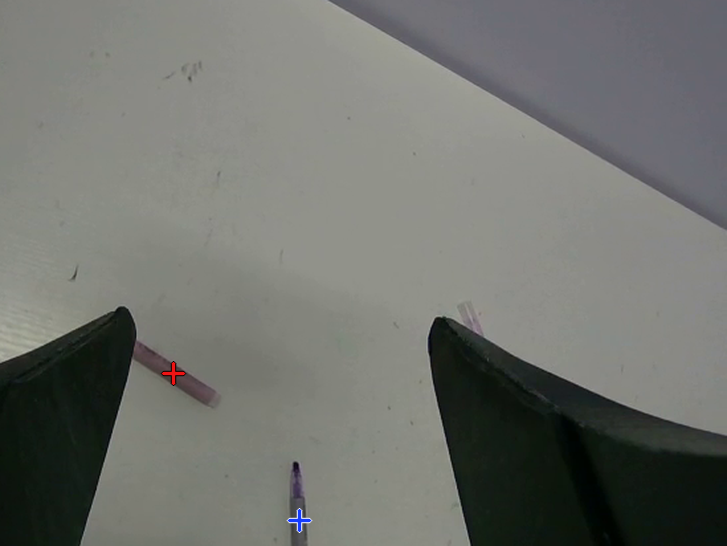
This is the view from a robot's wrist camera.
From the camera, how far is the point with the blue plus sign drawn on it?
About 387 mm.
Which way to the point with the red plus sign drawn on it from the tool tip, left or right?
Left.
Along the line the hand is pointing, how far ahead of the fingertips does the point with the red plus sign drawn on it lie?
About 99 mm.
